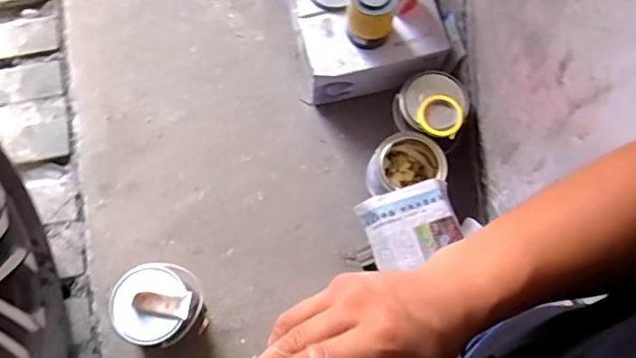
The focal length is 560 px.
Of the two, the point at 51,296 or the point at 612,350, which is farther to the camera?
the point at 51,296

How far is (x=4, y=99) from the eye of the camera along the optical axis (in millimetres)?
1450

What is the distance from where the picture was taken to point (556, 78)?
3.192 ft

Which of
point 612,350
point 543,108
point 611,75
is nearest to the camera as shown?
point 612,350

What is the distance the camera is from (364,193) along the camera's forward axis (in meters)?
1.361

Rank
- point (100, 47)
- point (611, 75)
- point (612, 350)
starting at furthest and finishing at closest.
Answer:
point (100, 47) > point (611, 75) > point (612, 350)

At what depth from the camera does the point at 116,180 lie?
4.503ft

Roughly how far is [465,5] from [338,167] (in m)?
0.477

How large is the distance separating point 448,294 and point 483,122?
1.032 metres

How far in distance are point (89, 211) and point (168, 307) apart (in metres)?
0.394

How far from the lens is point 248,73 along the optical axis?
4.788 feet

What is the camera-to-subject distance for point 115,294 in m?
1.147

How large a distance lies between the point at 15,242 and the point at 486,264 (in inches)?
43.29

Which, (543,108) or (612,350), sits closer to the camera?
(612,350)

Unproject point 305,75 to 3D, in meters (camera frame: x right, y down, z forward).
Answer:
(-0.032, -0.273, 1.473)

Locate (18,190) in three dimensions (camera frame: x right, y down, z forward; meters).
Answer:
(-0.647, 0.024, 1.207)

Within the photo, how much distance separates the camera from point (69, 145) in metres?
1.414

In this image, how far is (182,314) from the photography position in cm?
112.0

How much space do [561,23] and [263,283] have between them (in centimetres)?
84.2

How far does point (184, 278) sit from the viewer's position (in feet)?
3.899

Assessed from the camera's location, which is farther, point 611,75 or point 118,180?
point 118,180

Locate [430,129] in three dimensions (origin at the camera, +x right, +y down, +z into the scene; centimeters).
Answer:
(25.7, -11.2, 127.5)

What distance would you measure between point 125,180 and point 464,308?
3.871 feet
